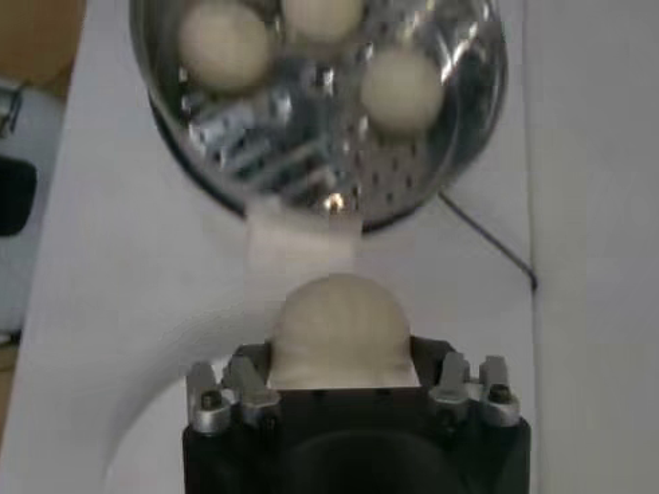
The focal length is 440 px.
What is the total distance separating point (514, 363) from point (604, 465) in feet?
0.522

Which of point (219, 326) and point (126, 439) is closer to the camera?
point (126, 439)

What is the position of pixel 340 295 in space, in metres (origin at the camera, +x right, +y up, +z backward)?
(0.006, -0.026, -0.236)

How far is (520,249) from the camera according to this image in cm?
58.0

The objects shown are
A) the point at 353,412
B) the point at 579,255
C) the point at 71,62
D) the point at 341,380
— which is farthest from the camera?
the point at 71,62

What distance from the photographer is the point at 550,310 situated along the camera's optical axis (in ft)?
1.693

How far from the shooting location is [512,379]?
1.794 ft

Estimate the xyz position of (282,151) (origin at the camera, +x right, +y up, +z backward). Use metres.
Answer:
(-0.041, 0.084, -0.390)

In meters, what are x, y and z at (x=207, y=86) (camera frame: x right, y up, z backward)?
(-0.103, 0.135, -0.375)

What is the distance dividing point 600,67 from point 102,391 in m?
0.628

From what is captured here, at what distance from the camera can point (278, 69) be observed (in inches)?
15.84

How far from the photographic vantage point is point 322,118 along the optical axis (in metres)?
0.401

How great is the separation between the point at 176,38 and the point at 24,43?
1225 mm

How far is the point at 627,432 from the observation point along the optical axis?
38.3cm

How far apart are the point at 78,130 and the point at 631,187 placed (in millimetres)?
584

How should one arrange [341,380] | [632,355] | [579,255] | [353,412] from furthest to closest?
[579,255] → [632,355] → [341,380] → [353,412]

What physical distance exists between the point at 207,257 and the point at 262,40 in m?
0.245

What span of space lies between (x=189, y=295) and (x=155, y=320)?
45mm

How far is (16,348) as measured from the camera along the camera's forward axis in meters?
1.099

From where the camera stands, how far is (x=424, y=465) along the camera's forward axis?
0.123 metres

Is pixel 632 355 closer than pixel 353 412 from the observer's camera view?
No

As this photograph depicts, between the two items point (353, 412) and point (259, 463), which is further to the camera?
point (353, 412)

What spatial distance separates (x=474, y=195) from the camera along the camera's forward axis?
586mm
